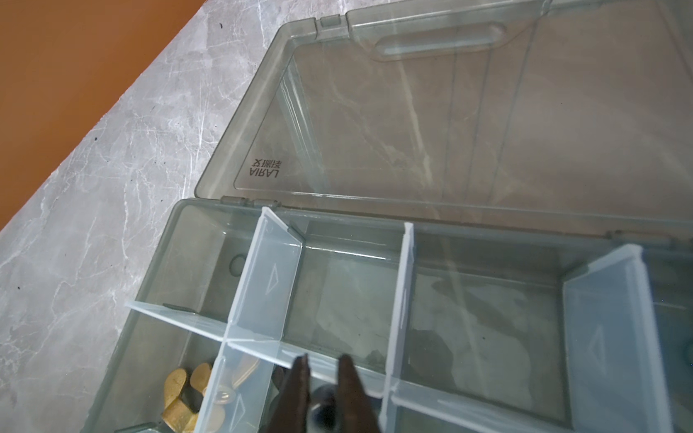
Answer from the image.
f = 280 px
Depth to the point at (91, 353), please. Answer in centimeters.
20.6 centimeters
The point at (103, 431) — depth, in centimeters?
13.9 centimeters
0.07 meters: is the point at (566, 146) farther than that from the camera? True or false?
true
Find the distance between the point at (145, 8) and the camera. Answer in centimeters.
35.5 centimeters
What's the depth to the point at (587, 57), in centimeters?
19.5 centimeters
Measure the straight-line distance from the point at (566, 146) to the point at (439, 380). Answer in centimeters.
14.7 centimeters
